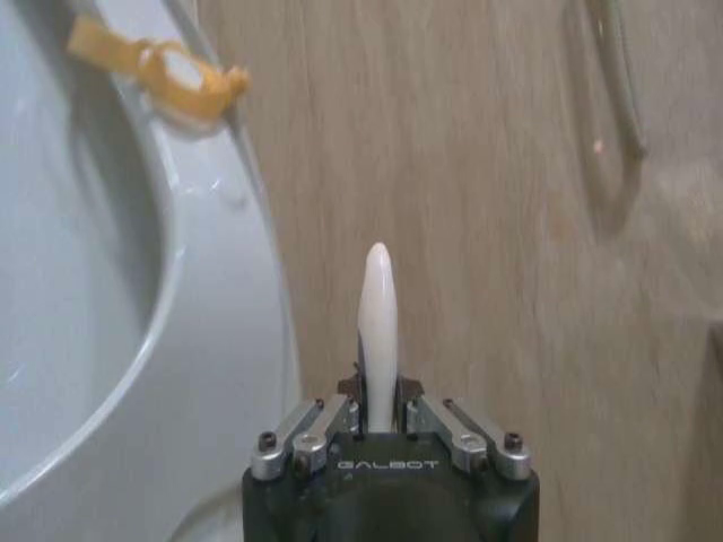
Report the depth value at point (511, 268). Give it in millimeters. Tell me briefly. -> From the lens, point (511, 268) is about 432 mm away.
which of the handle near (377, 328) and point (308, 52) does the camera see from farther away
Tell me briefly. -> Comparing the handle near (377, 328) with point (308, 52), the object at greater depth is point (308, 52).
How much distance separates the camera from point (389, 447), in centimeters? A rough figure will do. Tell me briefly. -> The distance between the lens and point (389, 447) is 13 cm.
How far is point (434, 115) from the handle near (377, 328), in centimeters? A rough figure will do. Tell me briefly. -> The Euclidean distance from point (434, 115) to the handle near (377, 328) measures 36 cm.
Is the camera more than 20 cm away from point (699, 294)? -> yes
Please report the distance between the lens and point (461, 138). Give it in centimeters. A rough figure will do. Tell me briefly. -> The distance from the camera to point (461, 138) is 46 cm.
